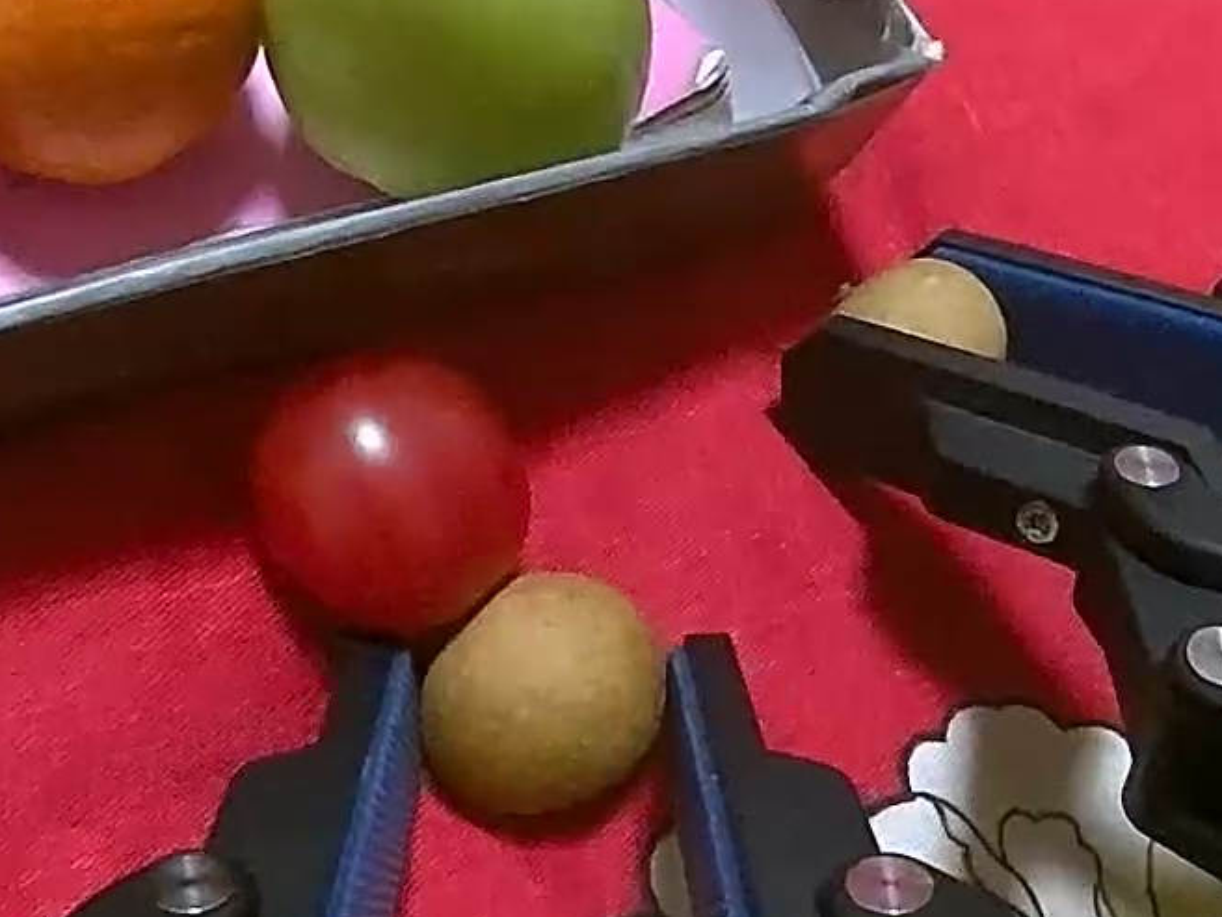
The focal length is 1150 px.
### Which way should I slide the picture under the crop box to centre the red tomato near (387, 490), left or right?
Right

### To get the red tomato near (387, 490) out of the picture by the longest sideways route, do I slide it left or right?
Right

